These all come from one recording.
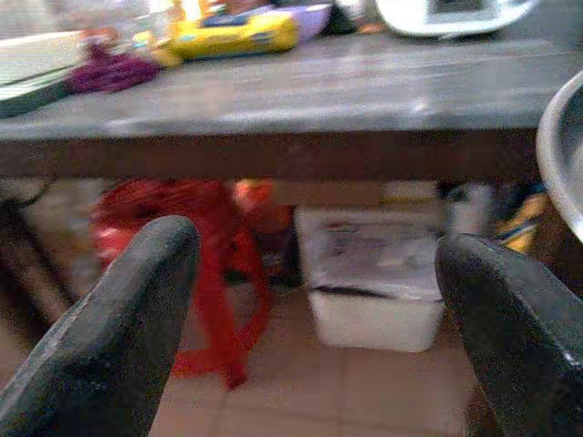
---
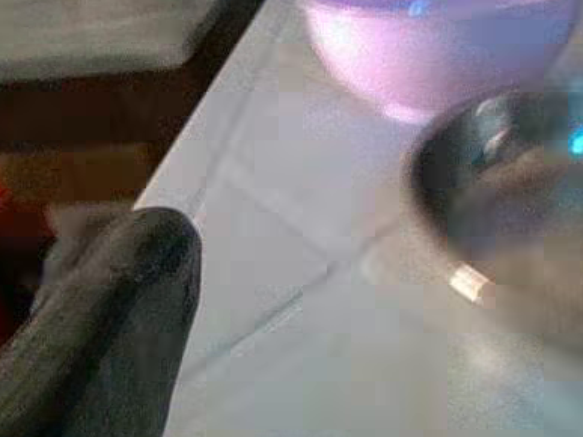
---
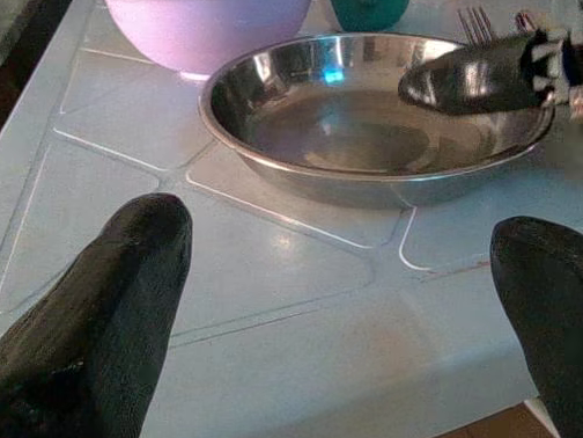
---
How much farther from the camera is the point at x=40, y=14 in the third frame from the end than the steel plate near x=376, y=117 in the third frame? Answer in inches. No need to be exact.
28 inches
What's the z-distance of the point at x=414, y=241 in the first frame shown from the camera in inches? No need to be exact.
Approx. 34 inches
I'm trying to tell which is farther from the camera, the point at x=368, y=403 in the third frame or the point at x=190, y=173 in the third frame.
The point at x=190, y=173 in the third frame
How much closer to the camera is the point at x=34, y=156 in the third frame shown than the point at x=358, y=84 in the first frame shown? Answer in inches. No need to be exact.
8 inches
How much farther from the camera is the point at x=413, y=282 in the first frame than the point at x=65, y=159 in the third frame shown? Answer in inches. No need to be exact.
21 inches
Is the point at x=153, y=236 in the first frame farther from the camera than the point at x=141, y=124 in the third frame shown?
No
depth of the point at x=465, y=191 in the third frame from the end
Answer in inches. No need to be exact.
Approx. 36 inches
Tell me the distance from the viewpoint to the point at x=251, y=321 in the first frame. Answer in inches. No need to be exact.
Approx. 36 inches
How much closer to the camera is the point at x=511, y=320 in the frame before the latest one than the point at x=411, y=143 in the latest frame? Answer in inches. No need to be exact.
2 inches
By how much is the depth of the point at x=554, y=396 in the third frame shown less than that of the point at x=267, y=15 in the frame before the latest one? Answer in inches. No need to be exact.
18 inches
